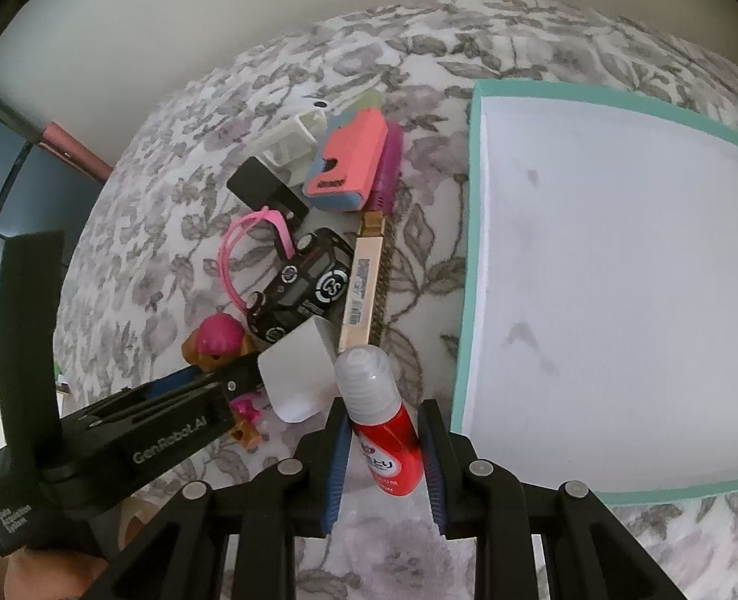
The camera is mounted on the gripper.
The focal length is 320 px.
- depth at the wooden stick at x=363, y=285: 158 mm.
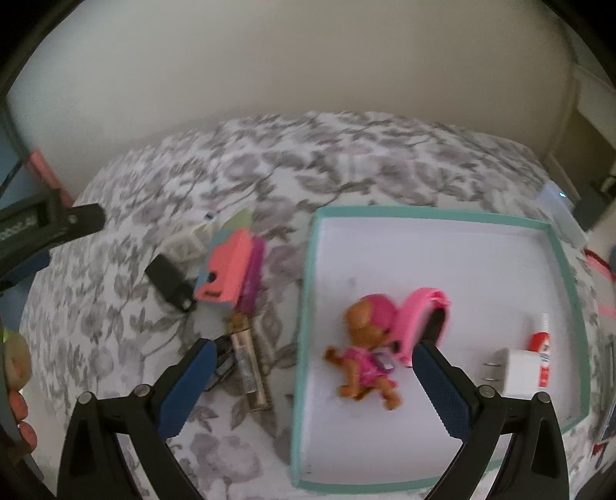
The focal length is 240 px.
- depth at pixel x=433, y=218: 204 mm.
